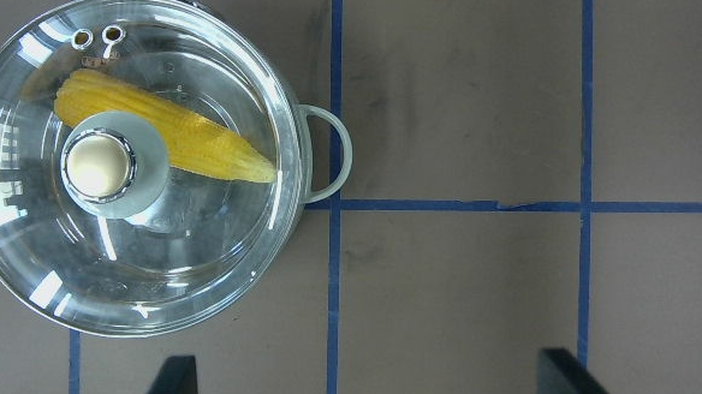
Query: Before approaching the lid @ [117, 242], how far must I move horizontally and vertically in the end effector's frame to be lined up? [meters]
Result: 0.186 meters left and 0.043 meters down.
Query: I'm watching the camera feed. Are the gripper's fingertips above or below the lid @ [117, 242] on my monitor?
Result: Below.
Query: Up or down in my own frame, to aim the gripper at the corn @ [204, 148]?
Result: Up.
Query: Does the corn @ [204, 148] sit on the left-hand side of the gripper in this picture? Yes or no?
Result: Yes.
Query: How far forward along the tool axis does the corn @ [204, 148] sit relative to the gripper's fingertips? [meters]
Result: 0.277 meters.
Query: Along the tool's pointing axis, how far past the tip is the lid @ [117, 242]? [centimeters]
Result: 31.0 centimeters.
